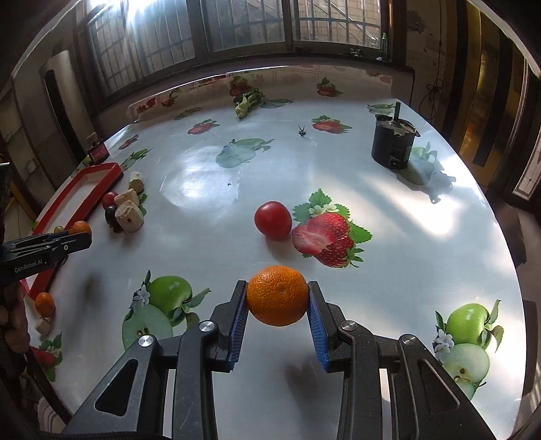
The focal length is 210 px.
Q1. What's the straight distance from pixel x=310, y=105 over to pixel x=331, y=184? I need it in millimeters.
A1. I'd say 314 mm.

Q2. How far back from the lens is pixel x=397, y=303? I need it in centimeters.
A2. Looks like 13.7 cm.

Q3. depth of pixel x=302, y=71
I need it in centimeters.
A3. Roughly 46.5 cm from the viewpoint.

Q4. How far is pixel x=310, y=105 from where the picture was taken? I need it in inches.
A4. Depth: 16.7 in.

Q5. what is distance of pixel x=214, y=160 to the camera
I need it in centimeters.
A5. The depth is 28.7 cm.

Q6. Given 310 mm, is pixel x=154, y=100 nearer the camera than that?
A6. No.

